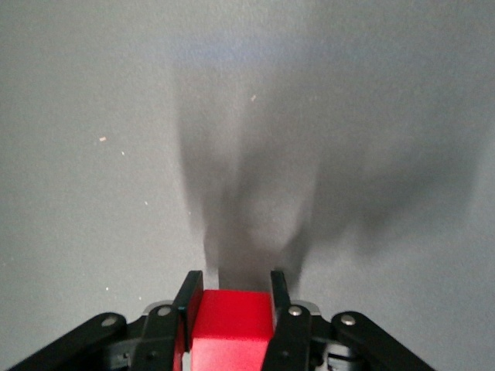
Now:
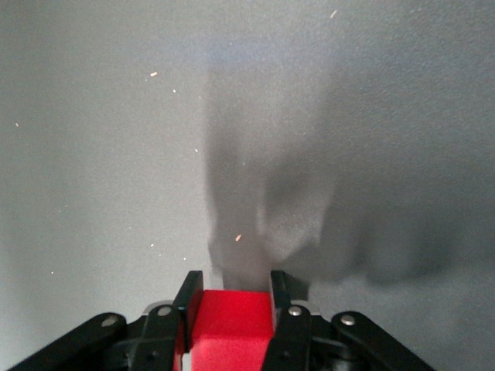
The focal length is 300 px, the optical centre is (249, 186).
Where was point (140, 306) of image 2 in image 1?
hidden
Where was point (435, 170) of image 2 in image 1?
[340, 213]
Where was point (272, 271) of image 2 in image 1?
on the gripper
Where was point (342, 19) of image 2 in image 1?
[260, 102]
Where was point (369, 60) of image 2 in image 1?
[283, 133]
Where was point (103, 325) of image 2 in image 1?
on the gripper
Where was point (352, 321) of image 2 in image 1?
on the gripper
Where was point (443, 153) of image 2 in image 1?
[343, 200]
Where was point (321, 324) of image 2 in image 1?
on the gripper
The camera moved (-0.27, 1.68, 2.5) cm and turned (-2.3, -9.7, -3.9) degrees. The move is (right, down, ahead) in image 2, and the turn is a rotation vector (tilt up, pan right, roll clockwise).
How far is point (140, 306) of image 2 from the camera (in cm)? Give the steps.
In image 1: hidden, so can't triangulate
Depth ≈ 20.1 cm
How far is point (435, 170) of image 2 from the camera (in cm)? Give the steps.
In image 1: (340, 213)
Lens distortion: small
With the camera's turn undone = (340, 213) rotated by (2.3, 9.7, 3.9) degrees = (397, 211)
Parallax in y = 211 - 170 = 41 px
Pixels from centre = 211 - 186 = 25 px
Depth = (focal length · move down - pixels from centre · move ahead) / parallax = (300 · 1.68 - 25 · 2.5) / 41 = (504 - 62.5) / 41 = 441.5 / 41 = 10.8 cm
